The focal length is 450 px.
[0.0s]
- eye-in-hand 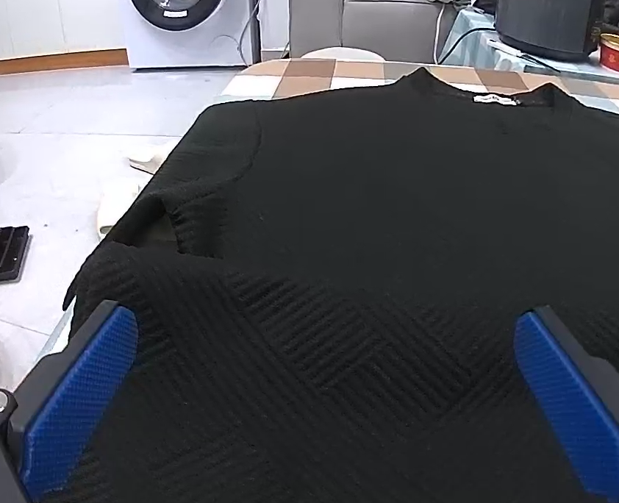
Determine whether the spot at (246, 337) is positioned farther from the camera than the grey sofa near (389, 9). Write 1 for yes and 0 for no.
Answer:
0
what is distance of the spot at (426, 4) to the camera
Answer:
~149.6 centimetres
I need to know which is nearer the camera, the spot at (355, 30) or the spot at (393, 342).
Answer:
The spot at (393, 342)
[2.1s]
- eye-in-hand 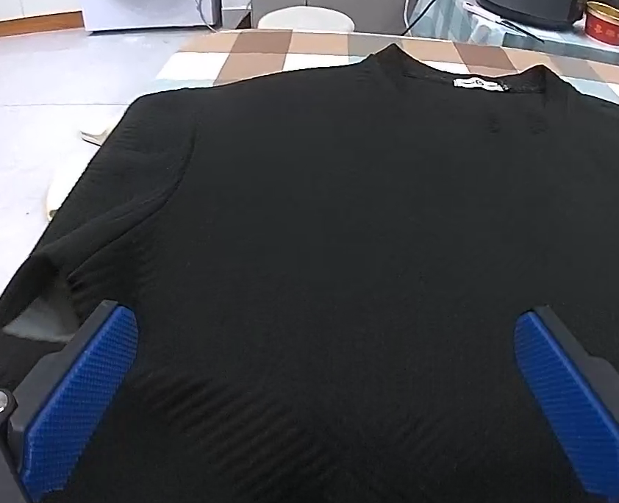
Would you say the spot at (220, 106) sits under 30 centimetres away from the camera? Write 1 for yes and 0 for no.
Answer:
0
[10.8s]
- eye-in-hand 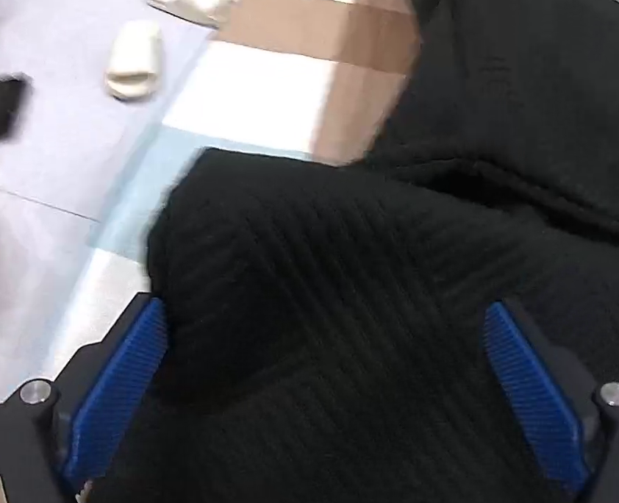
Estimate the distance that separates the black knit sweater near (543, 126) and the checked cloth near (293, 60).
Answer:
~13.8 centimetres
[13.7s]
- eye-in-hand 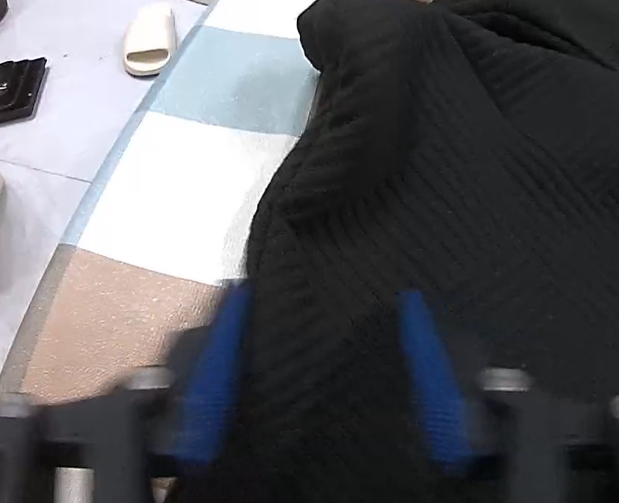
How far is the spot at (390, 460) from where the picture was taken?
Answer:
~11.4 centimetres
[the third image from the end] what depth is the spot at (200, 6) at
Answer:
~178.1 centimetres
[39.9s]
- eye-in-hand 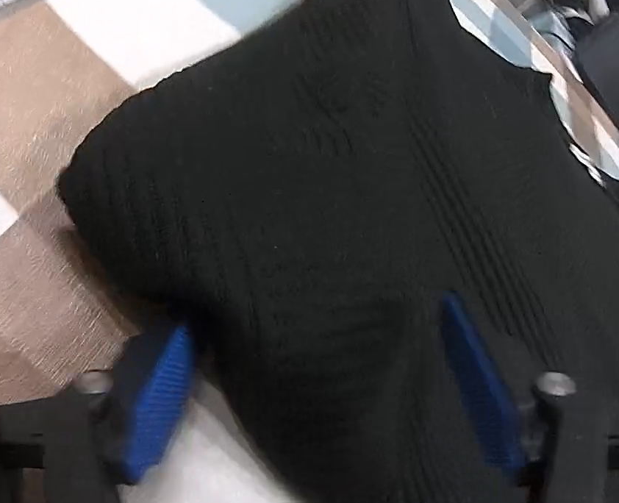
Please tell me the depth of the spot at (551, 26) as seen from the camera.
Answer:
~118.4 centimetres
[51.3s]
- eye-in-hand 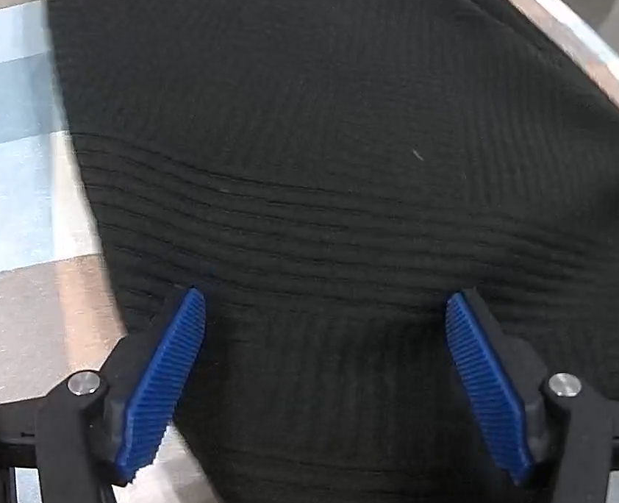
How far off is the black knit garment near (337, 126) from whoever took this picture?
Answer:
~20.8 centimetres
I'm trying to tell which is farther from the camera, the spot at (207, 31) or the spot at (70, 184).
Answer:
The spot at (207, 31)
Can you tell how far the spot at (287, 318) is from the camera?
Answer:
~16.3 centimetres
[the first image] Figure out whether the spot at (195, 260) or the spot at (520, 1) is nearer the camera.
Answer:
The spot at (195, 260)
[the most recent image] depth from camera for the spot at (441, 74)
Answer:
~24.0 centimetres
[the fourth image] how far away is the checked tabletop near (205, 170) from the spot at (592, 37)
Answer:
~23.0 centimetres
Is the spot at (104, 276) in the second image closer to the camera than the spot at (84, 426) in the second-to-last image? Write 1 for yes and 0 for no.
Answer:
0
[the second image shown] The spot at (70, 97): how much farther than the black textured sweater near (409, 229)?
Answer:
~119.3 centimetres
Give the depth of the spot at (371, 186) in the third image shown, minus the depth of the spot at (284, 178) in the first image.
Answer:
-24.1 centimetres
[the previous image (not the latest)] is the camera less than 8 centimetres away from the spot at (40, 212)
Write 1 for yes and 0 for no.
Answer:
0
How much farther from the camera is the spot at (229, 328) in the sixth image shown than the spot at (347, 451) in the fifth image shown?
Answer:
2.8 centimetres
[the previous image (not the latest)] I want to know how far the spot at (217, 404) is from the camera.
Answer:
~14.1 centimetres
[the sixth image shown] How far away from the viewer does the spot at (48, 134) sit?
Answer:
~20.0 centimetres
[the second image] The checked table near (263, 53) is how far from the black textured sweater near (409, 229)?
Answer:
~34.6 centimetres
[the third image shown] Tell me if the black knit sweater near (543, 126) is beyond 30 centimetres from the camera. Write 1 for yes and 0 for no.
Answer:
0
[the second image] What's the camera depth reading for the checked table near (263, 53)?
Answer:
~52.7 centimetres
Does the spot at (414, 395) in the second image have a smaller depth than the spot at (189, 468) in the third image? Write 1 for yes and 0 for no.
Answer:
0
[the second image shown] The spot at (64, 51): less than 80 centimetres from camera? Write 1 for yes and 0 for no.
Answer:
0
